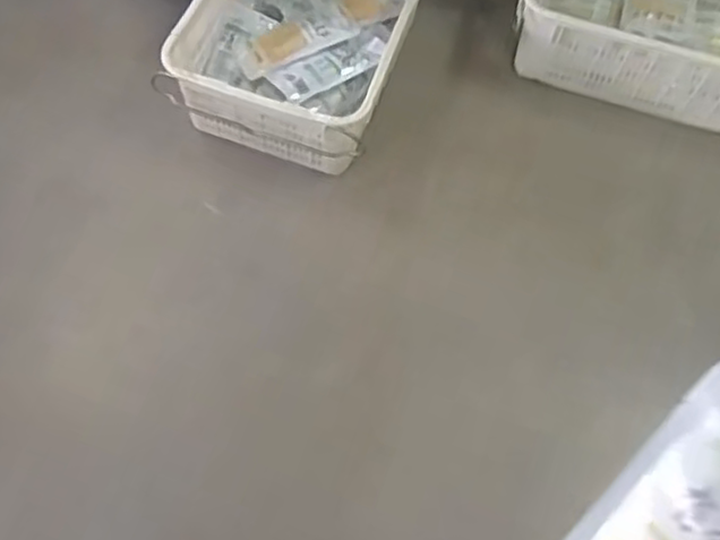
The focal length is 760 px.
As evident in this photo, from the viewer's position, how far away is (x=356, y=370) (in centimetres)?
141.8

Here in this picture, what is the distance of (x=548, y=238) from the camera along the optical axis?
159.6cm

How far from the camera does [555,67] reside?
1669 millimetres

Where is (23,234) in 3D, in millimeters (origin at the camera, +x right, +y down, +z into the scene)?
(-689, -71, 1527)

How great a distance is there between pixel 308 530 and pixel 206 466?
19.8 centimetres

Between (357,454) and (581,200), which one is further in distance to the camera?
(581,200)

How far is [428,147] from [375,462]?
698 millimetres

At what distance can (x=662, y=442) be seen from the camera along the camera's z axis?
432 millimetres

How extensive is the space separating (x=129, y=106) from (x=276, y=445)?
754 millimetres

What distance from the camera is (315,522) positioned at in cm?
130.9

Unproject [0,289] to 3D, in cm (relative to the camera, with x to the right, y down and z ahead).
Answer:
(-73.1, 4.0, 152.8)

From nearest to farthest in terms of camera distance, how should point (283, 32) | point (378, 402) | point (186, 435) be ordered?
point (186, 435)
point (378, 402)
point (283, 32)

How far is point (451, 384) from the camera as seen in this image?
1.471 m

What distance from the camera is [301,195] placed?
4.967 ft

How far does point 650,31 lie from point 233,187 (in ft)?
3.344

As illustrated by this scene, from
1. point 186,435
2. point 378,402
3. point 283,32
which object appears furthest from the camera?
point 283,32

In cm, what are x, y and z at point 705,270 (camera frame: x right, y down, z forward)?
(72.4, -0.4, 165.1)

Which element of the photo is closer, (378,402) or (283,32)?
(378,402)

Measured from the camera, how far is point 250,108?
144.4 cm

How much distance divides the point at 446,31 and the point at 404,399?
86.8 cm

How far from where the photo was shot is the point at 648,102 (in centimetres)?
167.6

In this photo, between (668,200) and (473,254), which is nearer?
(473,254)

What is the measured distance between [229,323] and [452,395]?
1.439 feet
